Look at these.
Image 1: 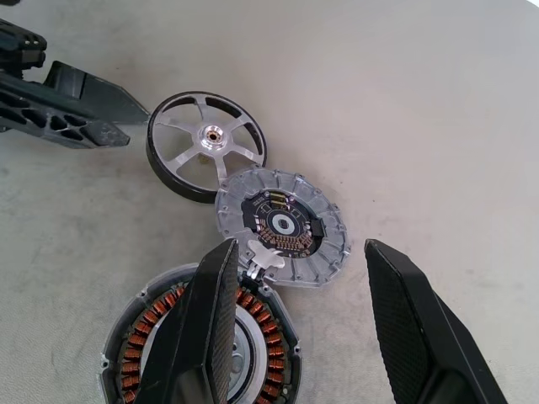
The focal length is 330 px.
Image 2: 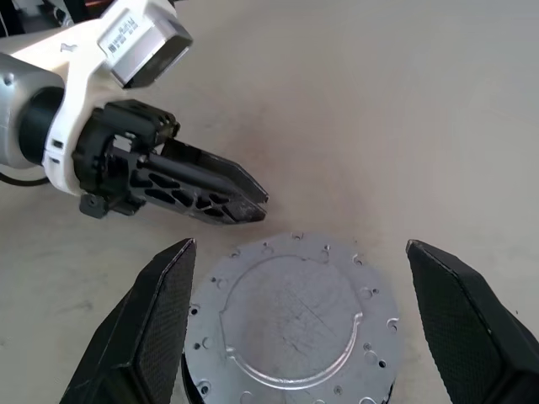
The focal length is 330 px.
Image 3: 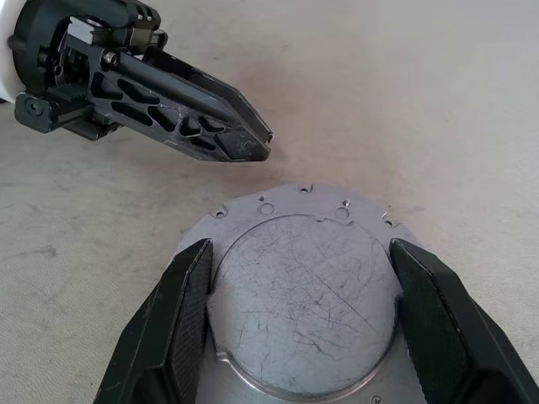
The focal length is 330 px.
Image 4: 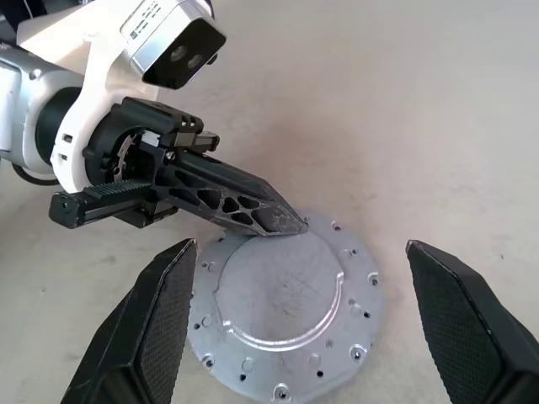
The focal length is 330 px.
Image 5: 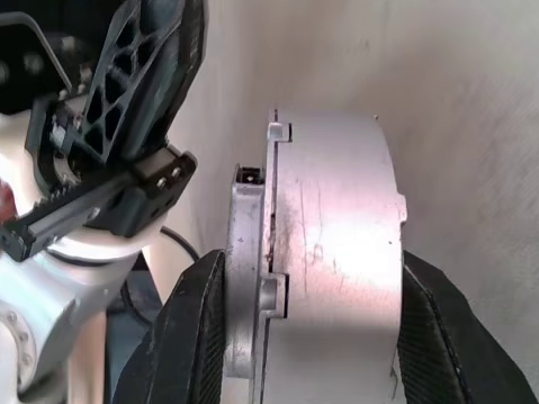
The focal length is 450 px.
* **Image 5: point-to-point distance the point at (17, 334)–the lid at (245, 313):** 0.17 m
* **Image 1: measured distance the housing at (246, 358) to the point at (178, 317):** 0.10 m
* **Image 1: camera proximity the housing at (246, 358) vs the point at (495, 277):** The housing at (246, 358)
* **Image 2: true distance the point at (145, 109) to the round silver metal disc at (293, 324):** 0.12 m
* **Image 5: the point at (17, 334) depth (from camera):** 0.21 m
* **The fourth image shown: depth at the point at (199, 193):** 0.16 m
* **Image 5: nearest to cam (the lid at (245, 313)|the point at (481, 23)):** The lid at (245, 313)
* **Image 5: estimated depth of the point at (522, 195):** 0.11 m
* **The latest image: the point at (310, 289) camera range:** 0.08 m
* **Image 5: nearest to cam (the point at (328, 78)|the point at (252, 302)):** The point at (252, 302)
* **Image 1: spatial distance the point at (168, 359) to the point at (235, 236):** 0.12 m
